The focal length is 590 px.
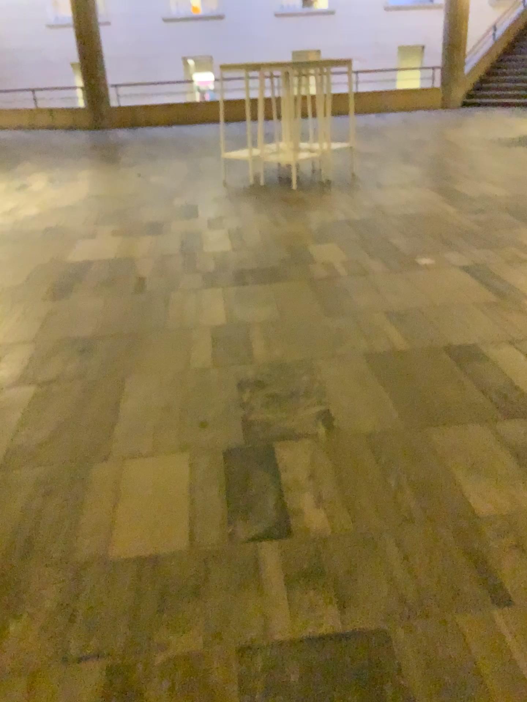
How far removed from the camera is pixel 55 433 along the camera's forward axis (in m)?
2.13

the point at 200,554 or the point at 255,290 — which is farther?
the point at 255,290

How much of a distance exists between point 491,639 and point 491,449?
73cm

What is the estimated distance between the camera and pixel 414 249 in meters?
3.94

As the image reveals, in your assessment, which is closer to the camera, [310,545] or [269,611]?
[269,611]

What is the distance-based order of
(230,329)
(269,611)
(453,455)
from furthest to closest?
(230,329) → (453,455) → (269,611)

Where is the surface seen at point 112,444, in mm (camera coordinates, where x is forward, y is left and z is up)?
(2053, 522, -352)

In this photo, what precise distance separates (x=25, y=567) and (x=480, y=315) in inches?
90.0

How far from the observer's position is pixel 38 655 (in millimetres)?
1312

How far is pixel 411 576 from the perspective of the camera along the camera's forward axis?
4.80 feet

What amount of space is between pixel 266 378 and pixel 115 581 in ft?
3.65

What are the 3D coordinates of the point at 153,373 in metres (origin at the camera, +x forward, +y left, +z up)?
(2.52, 0.46, -0.13)

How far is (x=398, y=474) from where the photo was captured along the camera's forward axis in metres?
1.82

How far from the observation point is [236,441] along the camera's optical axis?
6.70 feet

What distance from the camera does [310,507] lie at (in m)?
1.71

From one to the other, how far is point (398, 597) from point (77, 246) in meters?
3.71

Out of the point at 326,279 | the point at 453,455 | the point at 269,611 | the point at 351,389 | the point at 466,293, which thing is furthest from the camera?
the point at 326,279

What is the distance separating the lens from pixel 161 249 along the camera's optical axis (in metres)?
4.23

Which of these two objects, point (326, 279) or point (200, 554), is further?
point (326, 279)

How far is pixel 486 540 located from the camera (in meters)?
1.56

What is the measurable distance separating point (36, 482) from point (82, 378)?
2.28 feet

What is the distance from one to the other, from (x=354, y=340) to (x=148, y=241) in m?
2.28

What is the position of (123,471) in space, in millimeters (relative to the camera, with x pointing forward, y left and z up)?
(1906, 449, -416)
